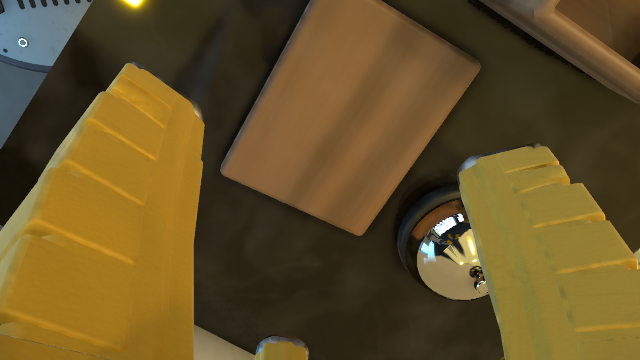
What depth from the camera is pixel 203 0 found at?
0.939 feet

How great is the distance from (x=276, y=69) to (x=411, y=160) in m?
0.10

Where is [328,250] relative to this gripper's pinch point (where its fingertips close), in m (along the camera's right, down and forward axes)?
(0.008, 0.037, 0.238)

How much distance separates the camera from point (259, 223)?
0.36m

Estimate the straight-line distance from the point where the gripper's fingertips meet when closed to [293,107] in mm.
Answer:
177

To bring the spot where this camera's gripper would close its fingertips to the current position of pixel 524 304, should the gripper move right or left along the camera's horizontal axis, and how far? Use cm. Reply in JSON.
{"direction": "right", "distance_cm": 3.5}

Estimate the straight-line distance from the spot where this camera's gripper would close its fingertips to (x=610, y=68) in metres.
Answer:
0.16

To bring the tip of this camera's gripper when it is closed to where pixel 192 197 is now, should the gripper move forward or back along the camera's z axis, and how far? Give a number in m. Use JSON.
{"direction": "back", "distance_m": 0.044}

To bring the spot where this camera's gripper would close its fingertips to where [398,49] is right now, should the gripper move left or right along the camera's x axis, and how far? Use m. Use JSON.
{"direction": "right", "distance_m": 0.046}

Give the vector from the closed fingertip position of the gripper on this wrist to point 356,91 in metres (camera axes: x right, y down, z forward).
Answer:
(0.023, -0.065, 0.166)

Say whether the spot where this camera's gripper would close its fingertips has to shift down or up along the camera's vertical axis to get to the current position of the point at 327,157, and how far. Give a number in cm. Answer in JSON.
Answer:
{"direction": "up", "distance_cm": 2.8}

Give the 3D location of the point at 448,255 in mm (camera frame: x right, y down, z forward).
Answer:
(82, 48, 329)

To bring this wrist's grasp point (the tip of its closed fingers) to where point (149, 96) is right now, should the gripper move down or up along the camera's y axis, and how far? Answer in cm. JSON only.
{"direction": "up", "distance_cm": 3.1}

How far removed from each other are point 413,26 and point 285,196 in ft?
0.42

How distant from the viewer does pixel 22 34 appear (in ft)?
3.45

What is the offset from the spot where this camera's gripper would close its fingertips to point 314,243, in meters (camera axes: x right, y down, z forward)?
(-0.002, 0.031, 0.234)

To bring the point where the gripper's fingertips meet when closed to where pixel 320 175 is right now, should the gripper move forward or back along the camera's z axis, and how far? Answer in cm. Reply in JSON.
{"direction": "forward", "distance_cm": 18.9}

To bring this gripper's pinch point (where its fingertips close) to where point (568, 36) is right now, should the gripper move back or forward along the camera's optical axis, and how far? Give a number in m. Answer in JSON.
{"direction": "forward", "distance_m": 0.076}

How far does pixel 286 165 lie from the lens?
319 mm
